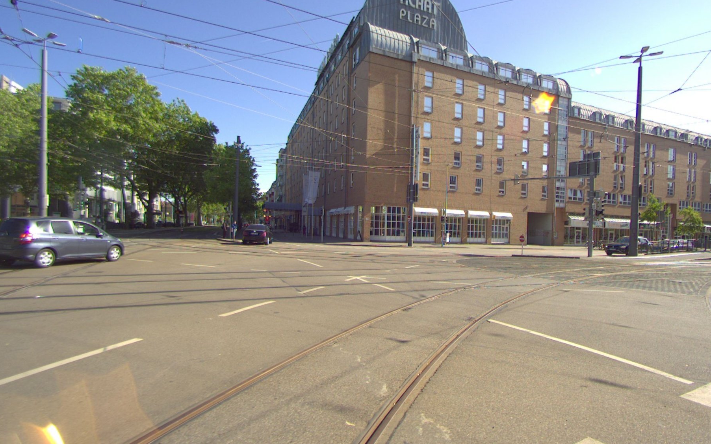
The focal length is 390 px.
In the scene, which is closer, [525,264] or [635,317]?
[635,317]

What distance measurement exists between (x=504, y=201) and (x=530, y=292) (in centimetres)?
4216

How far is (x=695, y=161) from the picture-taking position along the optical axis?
68209 mm

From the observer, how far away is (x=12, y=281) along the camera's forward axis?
30.3 feet

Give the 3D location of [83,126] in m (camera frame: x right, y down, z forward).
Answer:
(-26.79, -9.11, 39.26)

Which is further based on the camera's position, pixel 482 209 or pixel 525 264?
pixel 482 209

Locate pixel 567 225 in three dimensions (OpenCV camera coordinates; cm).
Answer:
(3073, 54, 5538)

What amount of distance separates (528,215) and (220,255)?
49448 millimetres

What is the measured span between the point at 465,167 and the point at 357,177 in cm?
1364

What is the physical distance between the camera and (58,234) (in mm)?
13326

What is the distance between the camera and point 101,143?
4110cm

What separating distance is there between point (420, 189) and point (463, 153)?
7645mm

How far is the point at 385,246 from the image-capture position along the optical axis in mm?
36886

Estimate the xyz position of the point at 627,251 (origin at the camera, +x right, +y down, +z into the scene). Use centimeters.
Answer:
(2004, 208, 2800)

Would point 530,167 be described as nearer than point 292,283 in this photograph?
No

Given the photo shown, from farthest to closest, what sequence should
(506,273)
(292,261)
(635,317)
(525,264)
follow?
(525,264) → (292,261) → (506,273) → (635,317)

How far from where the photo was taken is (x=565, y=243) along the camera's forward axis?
55398 mm

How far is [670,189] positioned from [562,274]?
227 ft

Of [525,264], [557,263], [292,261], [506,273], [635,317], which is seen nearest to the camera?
[635,317]

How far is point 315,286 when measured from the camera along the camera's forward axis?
31.8 feet

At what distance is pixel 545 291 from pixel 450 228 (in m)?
36.1

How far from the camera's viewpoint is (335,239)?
44.6 m

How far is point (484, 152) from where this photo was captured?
47.7 meters
